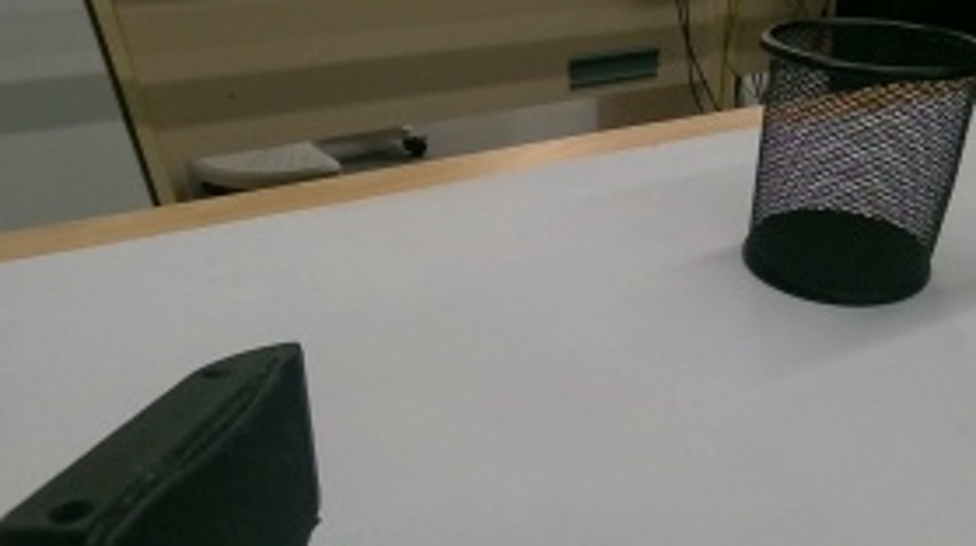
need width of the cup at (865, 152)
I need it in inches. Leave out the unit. 3.0
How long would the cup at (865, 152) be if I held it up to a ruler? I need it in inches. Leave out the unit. 5.0
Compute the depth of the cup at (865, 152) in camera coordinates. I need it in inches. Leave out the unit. 11.1
